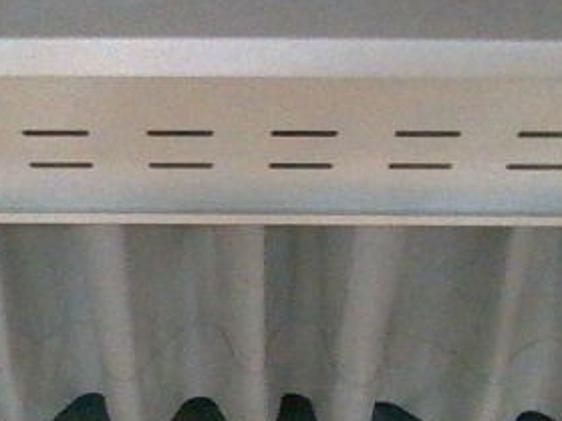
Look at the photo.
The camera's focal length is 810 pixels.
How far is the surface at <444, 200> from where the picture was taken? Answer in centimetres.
56.0 centimetres
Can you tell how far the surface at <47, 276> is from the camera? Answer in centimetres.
72.2 centimetres
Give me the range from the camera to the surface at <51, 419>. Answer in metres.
0.792 metres
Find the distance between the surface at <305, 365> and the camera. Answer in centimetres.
77.2 centimetres
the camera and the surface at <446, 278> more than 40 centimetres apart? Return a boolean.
true
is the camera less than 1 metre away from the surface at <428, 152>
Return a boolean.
true
